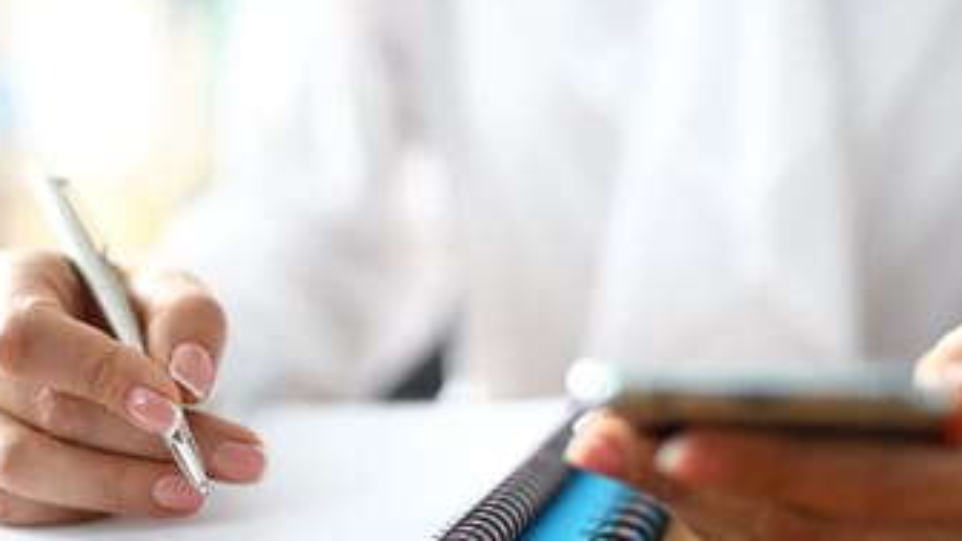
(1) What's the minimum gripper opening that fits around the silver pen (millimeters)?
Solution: 9 millimeters
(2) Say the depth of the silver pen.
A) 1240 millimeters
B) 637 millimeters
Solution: B) 637 millimeters
